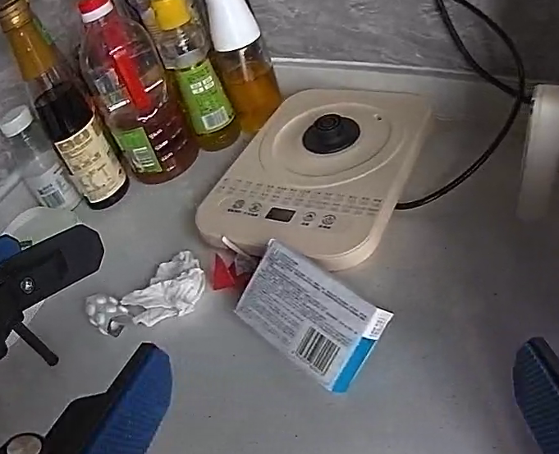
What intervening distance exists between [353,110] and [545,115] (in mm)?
244

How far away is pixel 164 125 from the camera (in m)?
0.51

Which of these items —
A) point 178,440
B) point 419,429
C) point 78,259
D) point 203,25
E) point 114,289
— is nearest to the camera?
point 78,259

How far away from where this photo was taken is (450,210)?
402 millimetres

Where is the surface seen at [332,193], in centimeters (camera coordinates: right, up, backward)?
(4.4, 2.8, -41.8)

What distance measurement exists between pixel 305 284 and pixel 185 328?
118 mm

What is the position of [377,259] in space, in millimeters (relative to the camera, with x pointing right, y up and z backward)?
(76, -25, -391)

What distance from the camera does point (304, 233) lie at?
39.6 cm

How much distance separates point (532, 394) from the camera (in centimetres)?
9.7

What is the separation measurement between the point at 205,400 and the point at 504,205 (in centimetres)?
28.2

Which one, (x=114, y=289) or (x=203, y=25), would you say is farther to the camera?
(x=203, y=25)

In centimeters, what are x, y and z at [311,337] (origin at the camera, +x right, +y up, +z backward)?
(2.0, -7.2, -32.4)

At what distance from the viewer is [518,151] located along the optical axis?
424 millimetres

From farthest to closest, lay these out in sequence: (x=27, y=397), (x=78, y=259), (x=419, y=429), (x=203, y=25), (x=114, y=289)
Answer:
(x=203, y=25)
(x=114, y=289)
(x=27, y=397)
(x=419, y=429)
(x=78, y=259)

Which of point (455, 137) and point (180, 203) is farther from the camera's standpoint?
point (180, 203)

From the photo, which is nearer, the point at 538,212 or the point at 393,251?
the point at 538,212

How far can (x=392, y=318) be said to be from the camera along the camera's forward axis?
13.74 inches

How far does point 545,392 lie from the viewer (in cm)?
9.1

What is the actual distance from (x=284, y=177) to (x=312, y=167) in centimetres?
2.7

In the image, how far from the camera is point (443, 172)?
431 mm

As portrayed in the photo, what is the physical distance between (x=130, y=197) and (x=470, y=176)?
1.183 feet

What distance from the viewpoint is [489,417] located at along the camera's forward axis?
276 millimetres

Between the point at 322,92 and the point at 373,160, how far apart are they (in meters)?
0.14
